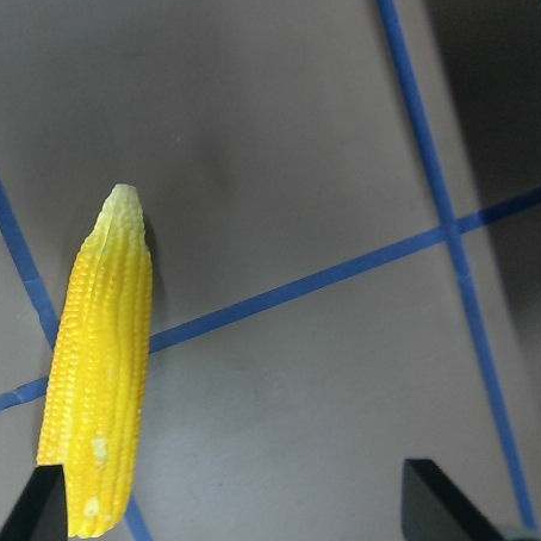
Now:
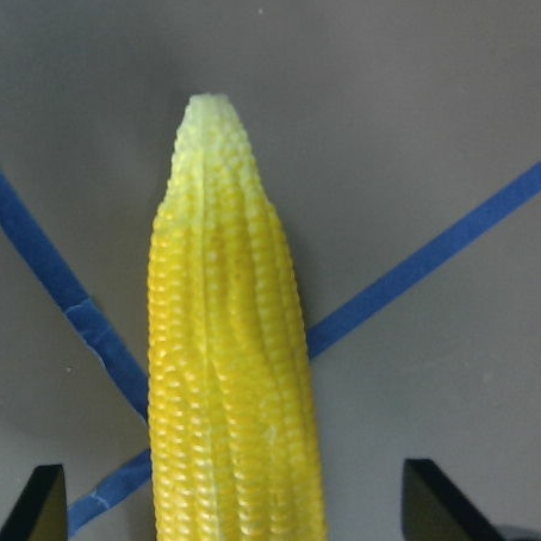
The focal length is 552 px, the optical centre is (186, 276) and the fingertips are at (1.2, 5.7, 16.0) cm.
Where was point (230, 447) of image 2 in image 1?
[86, 374]
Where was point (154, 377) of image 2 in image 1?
[59, 329]
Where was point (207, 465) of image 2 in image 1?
[73, 381]
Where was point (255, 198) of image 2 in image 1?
[135, 248]
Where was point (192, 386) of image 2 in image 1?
[75, 338]
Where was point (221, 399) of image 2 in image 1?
[87, 348]
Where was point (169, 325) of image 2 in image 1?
[72, 303]
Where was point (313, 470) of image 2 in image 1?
[132, 401]
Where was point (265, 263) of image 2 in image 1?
[129, 283]
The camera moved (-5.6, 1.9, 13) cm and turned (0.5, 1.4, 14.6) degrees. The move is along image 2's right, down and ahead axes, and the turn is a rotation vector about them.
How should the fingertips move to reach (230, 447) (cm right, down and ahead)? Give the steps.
In image 1: (86, 374)
Lens distortion: small
Corrected for the turn = (86, 374) rotated by (-0.5, -1.4, -14.6) degrees = (101, 403)
Shift in x = 101 - 230 = -129 px
Pixels from centre = 101 - 186 = -85 px
Depth = (focal length · move right - pixels from centre · move ahead) / shift = (552 · (-5.6) - (-85) · 13) / (-129) = (-3091.2 - (-1105)) / (-129) = -1986.2 / (-129) = 15.4 cm
Right of the camera = (x - centre x) · depth / focal length = (230 - 186) · 15.4 / 552 = 1.2 cm
Down from the camera = (y - centre y) · depth / focal length = (447 - 276) · 15.4 / 552 = 4.8 cm
From the fingertips = (right, down, depth) - fingertips = (1.2, 4.8, 15.4) - (1.2, 5.7, 16.0) = (0.0, -0.9, -0.6) cm
Is that point where the fingertips would close? maybe
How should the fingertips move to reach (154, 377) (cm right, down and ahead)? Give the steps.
In image 1: (59, 329)
Lens distortion: small
Corrected for the turn = (59, 329) rotated by (-0.5, -1.4, -14.6) degrees = (63, 366)
Shift in x = 63 - 154 = -91 px
Pixels from centre = 63 - 186 = -123 px
Depth = (focal length · move right - pixels from centre · move ahead) / shift = (552 · (-5.6) - (-123) · 13) / (-91) = (-3091.2 - (-1599)) / (-91) = -1492.2 / (-91) = 16.4 cm
Right of the camera = (x - centre x) · depth / focal length = (154 - 186) · 16.4 / 552 = -1.0 cm
Down from the camera = (y - centre y) · depth / focal length = (377 - 276) · 16.4 / 552 = 3.0 cm
From the fingertips = (right, down, depth) - fingertips = (-1.0, 3.0, 16.4) - (1.2, 5.7, 16.0) = (-2.2, -2.7, 0.4) cm
Is that point where the fingertips would close? no
